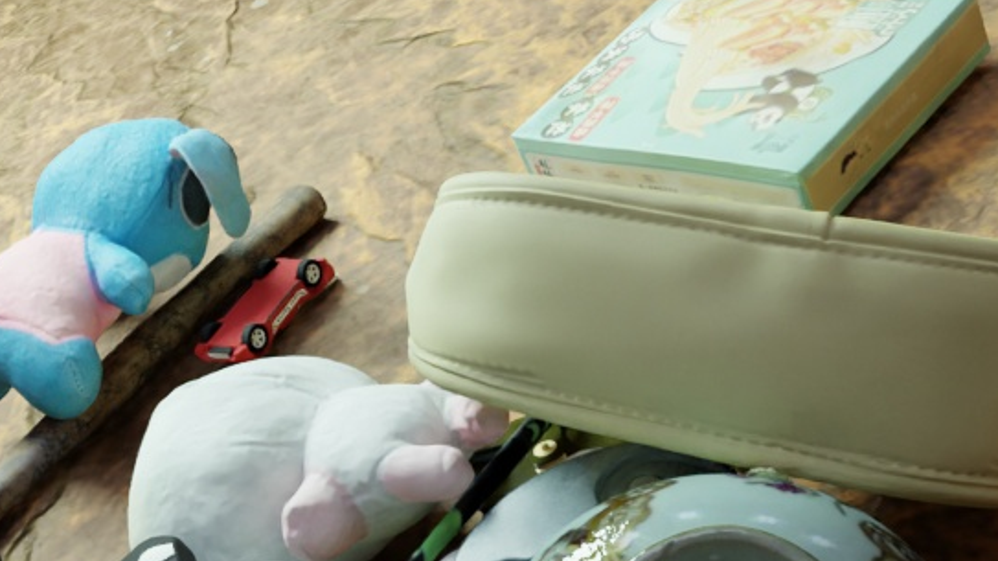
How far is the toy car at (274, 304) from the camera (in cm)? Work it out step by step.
Edges: (210, 363), (317, 258)
Physical size ≈ 8.2 cm
Apparent size = √((317 - 210)² + (363 - 258)²) = 150 px
Focal length ≈ 1690 px
Depth = focal length · physical size / apparent size = 1690 · 8.2 / 150 = 92.4 cm
